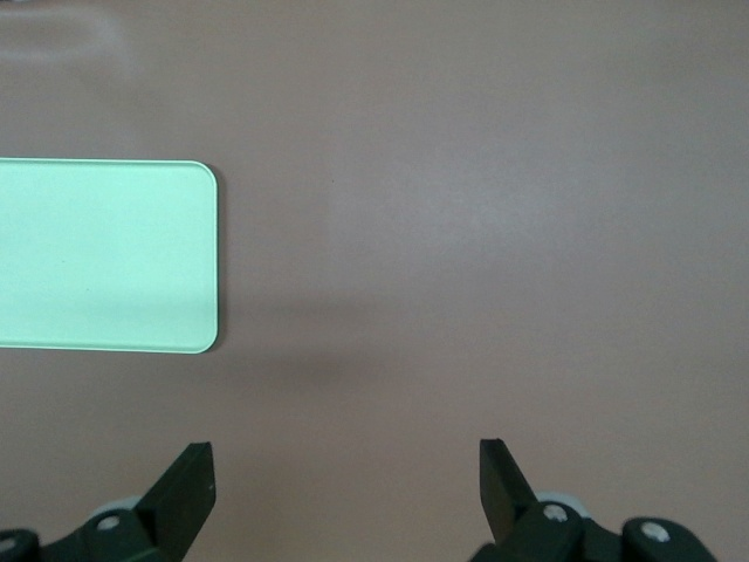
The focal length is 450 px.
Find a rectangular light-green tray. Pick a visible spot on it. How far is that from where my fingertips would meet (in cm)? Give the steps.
Where the fingertips would meet: at (347, 447), depth ≈ 16.4 cm
Rectangular light-green tray: at (110, 245), depth ≈ 63.1 cm
Forward = object depth - fingertip depth = 63.1 - 16.4 = 46.7 cm
Right of the fingertips ≈ -36.4 cm
Down from the fingertips ≈ -11.3 cm
Distance = sqrt(forward^2 + right^2 + down^2) = sqrt(46.7^2 + (-36.4)^2 + (-11.3)^2) = 60.3 cm
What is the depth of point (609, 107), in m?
0.593
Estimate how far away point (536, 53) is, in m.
0.592
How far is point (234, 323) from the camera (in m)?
0.637
